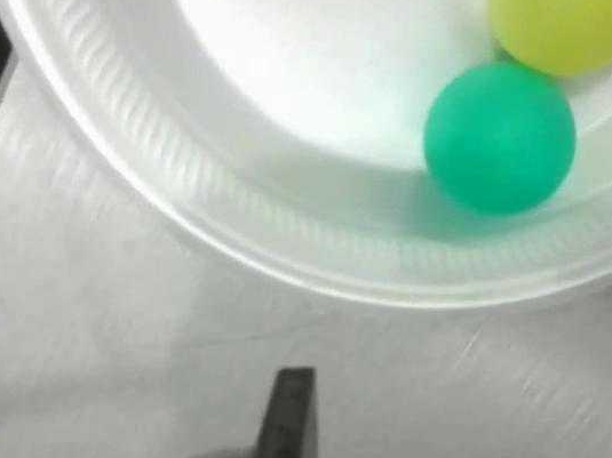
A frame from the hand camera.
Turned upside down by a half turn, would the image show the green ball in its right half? No
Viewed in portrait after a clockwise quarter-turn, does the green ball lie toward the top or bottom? Bottom
